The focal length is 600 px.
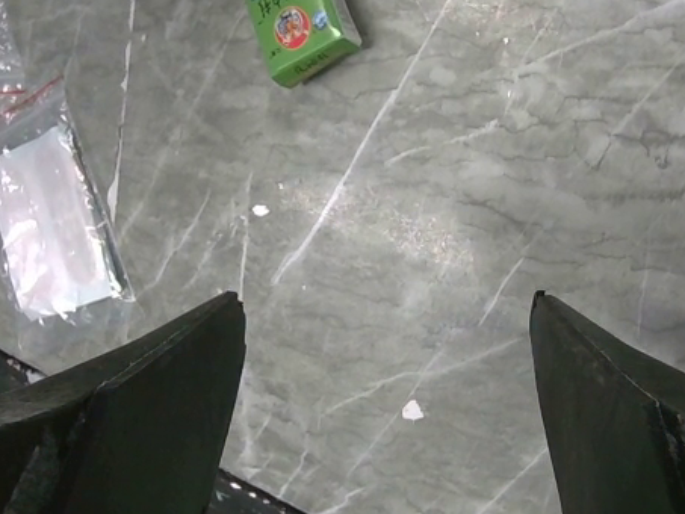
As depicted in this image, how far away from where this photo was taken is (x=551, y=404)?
124 millimetres

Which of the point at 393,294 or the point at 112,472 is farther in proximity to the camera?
the point at 393,294

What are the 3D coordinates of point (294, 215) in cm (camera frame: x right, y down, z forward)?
(-2.0, -1.8, 25.5)

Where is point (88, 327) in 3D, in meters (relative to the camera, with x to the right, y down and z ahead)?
(-0.133, 0.037, 0.330)

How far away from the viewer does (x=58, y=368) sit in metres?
0.35

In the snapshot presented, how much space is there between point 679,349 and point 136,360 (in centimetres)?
17.2

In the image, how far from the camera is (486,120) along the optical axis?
207mm

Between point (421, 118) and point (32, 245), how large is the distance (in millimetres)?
222

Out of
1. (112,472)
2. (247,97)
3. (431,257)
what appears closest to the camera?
(112,472)

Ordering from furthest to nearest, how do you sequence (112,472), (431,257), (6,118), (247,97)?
(6,118) → (247,97) → (431,257) → (112,472)

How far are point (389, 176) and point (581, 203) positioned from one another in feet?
0.24

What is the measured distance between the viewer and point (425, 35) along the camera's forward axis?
0.21m

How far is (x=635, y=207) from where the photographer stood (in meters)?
0.19

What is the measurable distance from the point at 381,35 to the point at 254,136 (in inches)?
2.79

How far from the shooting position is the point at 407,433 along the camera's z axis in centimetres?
24.9

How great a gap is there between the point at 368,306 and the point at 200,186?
0.314 ft

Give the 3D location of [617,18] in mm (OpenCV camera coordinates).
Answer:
(89, -77, 180)

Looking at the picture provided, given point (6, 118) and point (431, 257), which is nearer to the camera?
point (431, 257)

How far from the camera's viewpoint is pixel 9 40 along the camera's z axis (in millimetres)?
316

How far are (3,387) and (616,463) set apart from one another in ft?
1.25

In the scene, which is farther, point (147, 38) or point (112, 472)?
point (147, 38)

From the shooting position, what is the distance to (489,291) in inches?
8.64

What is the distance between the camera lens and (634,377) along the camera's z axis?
8.7 centimetres
